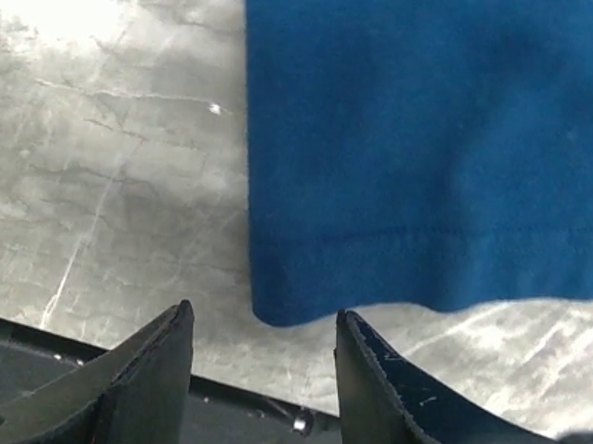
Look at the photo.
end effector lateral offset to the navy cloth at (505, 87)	Right: 0.059 m
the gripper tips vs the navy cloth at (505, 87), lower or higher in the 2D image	Lower
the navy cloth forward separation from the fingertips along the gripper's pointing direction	0.039 m
